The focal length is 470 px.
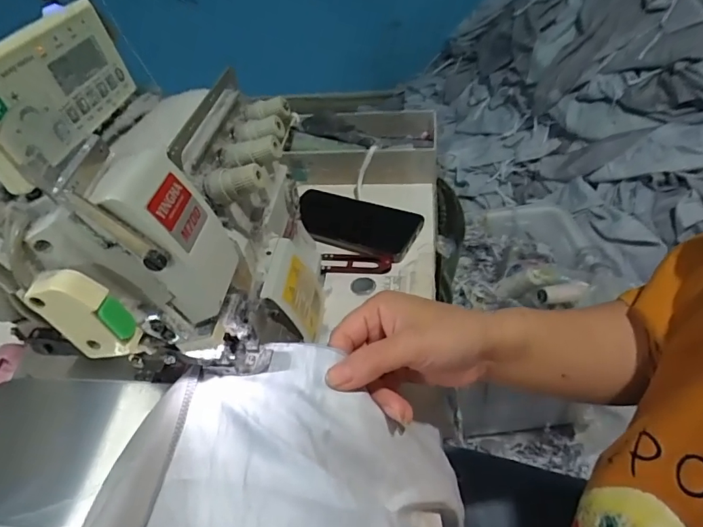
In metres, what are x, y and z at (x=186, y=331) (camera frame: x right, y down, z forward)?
(-0.093, 0.039, 0.266)

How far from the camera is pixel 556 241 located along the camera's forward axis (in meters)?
1.279

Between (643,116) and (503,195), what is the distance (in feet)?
1.846

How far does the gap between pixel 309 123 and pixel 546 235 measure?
2.841 feet

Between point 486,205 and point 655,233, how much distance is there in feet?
2.149

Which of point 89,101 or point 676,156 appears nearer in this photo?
point 89,101

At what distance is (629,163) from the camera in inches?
66.02

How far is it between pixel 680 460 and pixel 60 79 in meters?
0.444

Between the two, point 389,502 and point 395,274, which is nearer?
point 389,502

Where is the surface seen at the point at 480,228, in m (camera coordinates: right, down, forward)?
(0.362, -0.098, 1.323)

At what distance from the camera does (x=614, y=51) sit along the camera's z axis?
1.803m

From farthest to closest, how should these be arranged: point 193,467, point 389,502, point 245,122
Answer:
point 245,122, point 389,502, point 193,467

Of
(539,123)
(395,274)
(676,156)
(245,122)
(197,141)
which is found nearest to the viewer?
(197,141)

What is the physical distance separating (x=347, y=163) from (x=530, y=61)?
175.7 cm

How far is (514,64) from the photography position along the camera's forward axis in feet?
6.980

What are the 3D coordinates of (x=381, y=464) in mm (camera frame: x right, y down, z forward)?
(19, 125, 293)

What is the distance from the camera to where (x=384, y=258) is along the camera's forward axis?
51.9cm

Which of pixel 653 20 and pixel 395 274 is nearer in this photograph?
pixel 395 274

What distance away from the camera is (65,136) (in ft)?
0.992

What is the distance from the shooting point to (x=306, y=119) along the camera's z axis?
700 millimetres

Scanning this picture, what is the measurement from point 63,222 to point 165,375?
0.125 m

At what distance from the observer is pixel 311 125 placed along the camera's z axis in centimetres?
68.9

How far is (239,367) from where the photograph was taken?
0.302 m
